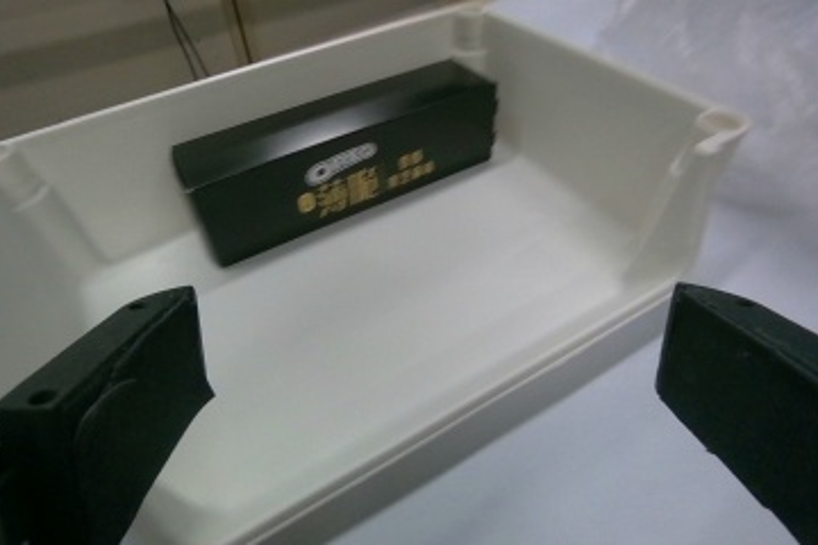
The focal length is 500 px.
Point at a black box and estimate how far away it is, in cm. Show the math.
Position in the image: (287, 173)
Endpoints: (196, 208), (493, 89)
Apparent size = √((493 - 196)² + (208 - 89)²) = 320 px
Physical size ≈ 18.2 cm
Depth = focal length × physical size / apparent size = 500 × 18.2 / 320 = 28.4 cm
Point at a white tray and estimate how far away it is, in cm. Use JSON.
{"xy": [416, 312], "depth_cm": 24.8}
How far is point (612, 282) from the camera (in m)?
0.25
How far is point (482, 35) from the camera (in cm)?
31.1
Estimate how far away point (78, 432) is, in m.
0.06
